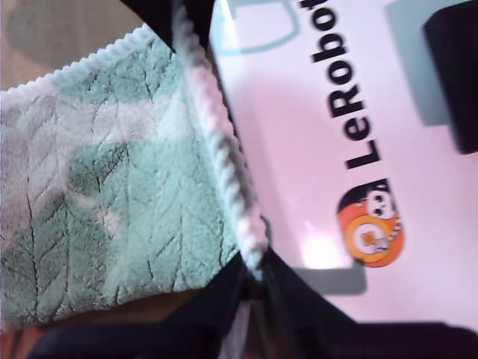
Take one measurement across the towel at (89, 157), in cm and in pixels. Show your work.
Real size ≈ 14.5 cm
Endpoints: (69, 66), (123, 303)
Size in pixels = sqrt((123 - 69)^2 + (303 - 66)^2) = 243 px
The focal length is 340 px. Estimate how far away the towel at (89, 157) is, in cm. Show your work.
Distance from the camera = focal length * real size / size in pixels = 340 * 14.5 / 243 = 20.3 cm
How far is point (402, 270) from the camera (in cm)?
20.1
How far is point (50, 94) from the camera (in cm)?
20.9
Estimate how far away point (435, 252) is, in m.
0.20
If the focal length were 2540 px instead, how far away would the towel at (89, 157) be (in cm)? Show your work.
Distance from the camera = focal length * real size / size in pixels = 2540 * 14.5 / 243 = 151.6 cm
